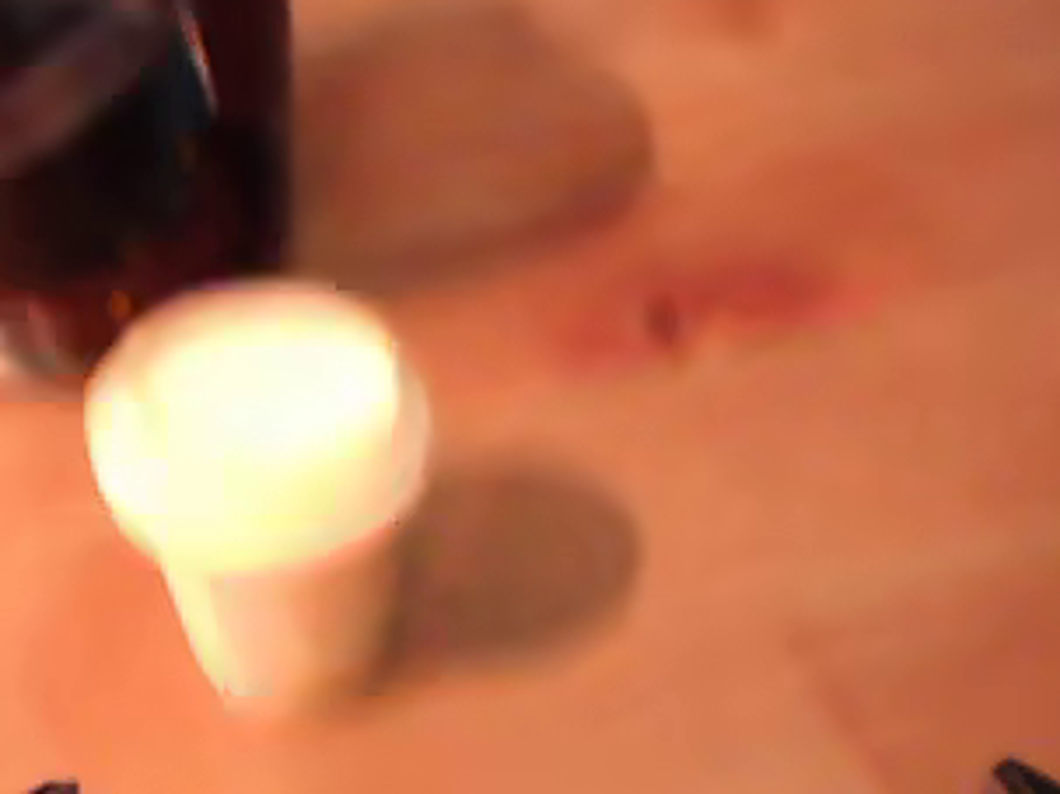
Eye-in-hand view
Question: How much is the width of the cream coffee capsule?
Answer: 3.4 centimetres

Question: Estimate the distance from the camera to the cream coffee capsule.
Answer: 16.0 centimetres

